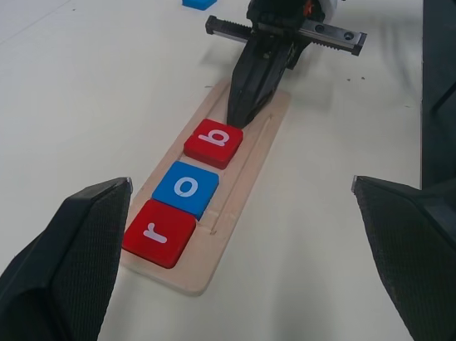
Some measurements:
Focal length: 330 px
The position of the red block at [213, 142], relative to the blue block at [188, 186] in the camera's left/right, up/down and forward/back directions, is 15 millimeters to the right, 27 millimeters up and 23 millimeters forward.
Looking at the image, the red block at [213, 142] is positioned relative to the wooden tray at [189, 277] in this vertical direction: up.
